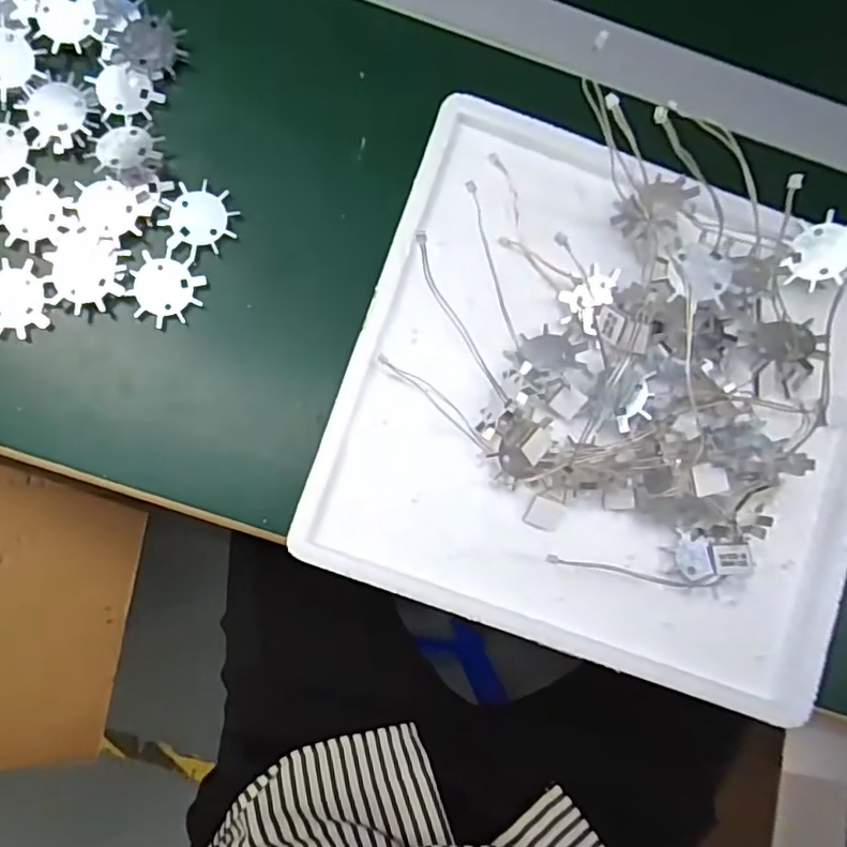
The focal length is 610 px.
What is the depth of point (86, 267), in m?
0.311
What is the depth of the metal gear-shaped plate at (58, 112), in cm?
31.9
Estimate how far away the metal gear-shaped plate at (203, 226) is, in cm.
32.2
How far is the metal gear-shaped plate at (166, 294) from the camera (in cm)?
31.8
